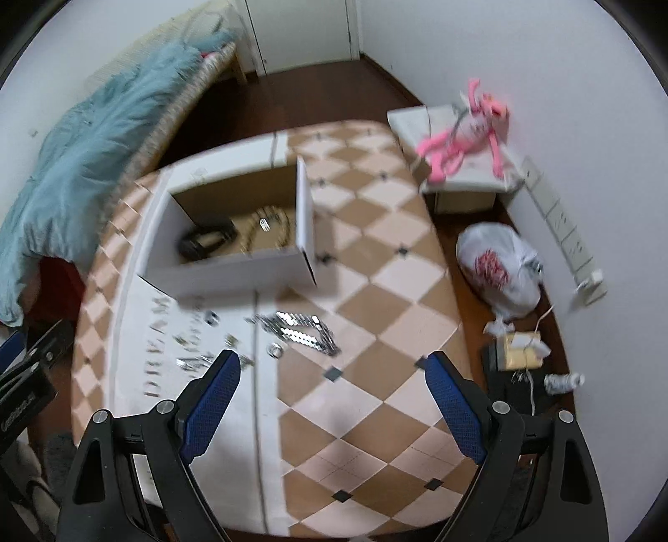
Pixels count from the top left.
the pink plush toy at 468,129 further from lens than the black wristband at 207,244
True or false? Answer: true
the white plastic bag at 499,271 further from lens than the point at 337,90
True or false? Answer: false
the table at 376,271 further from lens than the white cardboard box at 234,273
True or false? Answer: true
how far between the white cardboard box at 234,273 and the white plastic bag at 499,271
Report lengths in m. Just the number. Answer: 0.573
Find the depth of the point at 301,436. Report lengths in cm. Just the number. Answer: 20.1
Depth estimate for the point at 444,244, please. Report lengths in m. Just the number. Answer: 0.761
